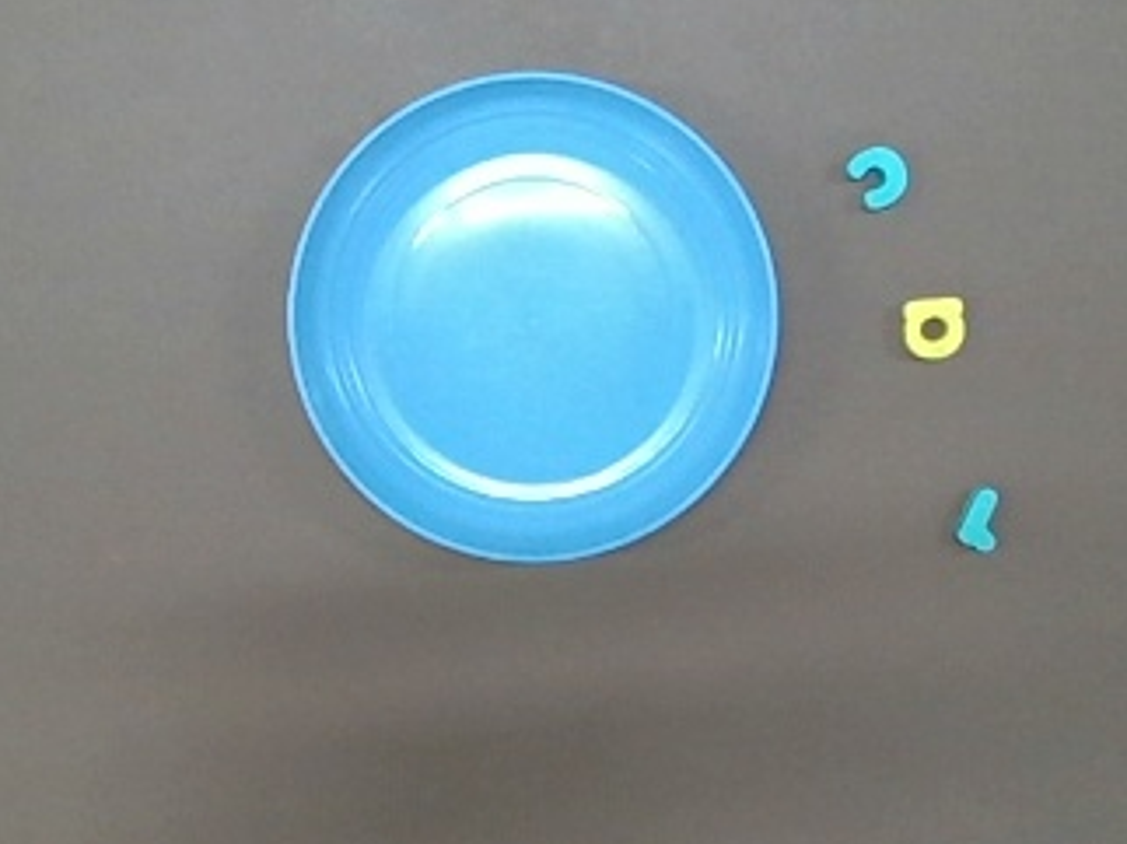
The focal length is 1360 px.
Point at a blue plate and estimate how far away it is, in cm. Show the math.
Position in the image: (533, 316)
Opposite edges: (288, 318), (778, 318)
Size in the image = 778 − 288 = 490 px
True size ≈ 19.7 cm
Depth = focal length × true size / size in the image = 1360 × 19.7 / 490 = 54.7 cm
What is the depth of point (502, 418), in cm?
56.8
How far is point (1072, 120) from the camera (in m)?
0.556
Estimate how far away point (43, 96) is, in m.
0.563
